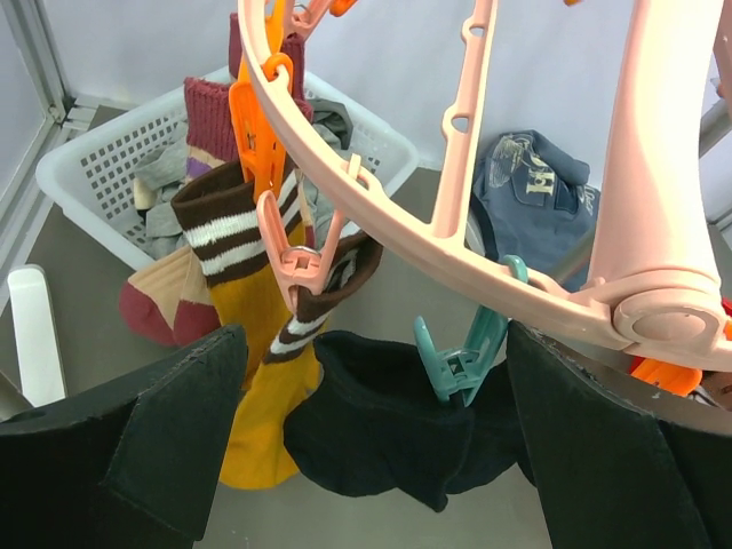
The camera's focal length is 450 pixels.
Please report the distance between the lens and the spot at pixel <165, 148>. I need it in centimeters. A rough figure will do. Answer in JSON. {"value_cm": 50}
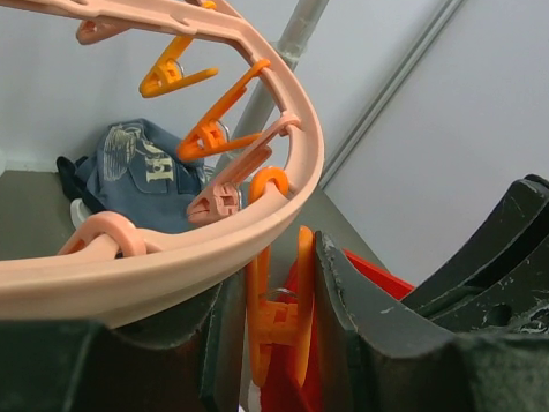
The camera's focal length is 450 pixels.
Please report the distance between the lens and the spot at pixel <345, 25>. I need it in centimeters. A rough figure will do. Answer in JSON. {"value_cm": 78}
